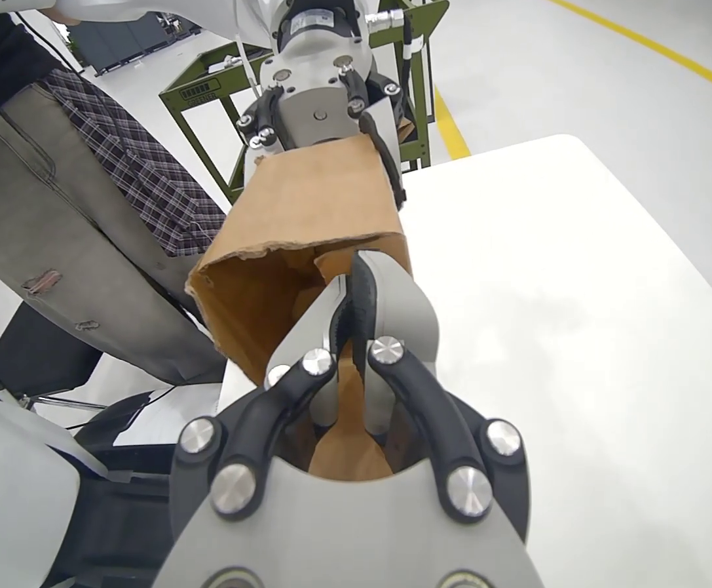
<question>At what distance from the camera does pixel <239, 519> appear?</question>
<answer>About 5.6 cm.</answer>
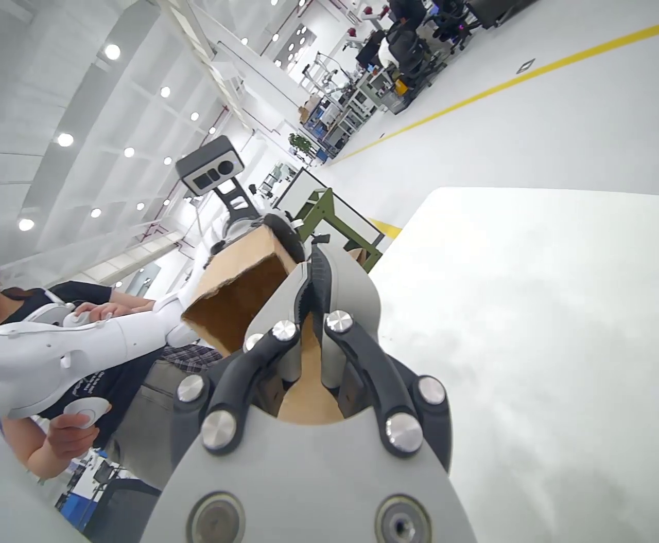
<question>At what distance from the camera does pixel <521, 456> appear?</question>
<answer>About 21.5 cm.</answer>
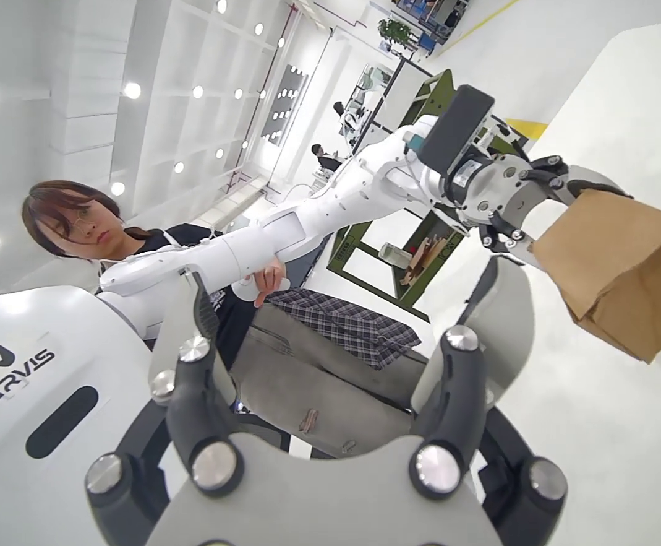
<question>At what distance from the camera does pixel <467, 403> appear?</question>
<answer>About 6.5 cm.</answer>
